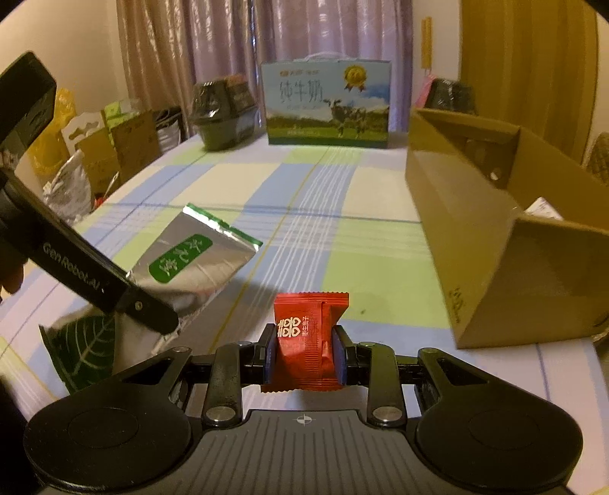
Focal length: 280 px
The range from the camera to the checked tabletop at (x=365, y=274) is 0.29 m.
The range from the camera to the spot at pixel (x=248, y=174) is 0.51 m.
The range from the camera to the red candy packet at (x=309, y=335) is 0.13 m.
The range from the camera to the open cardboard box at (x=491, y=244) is 0.16 m.
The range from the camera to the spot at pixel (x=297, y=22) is 1.10 m.
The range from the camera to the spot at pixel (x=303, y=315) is 0.14 m.
